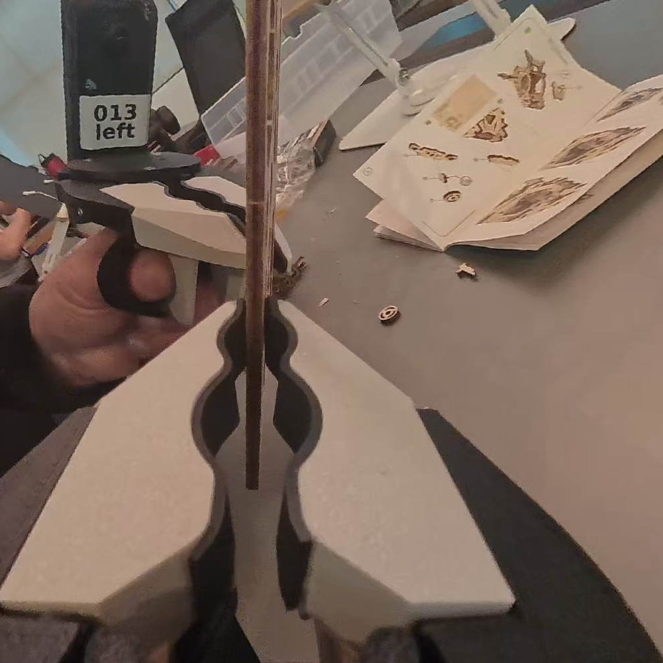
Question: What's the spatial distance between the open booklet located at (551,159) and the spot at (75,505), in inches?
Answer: Close to 14.4 inches.

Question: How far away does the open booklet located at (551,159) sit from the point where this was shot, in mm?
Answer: It's 366 millimetres away.

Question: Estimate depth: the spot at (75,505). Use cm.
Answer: Close to 7.0 centimetres.

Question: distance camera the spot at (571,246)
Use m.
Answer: Its depth is about 0.307 metres.

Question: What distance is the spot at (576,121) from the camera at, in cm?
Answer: Depth: 39.6 centimetres.

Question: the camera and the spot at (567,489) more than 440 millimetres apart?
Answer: Nope.

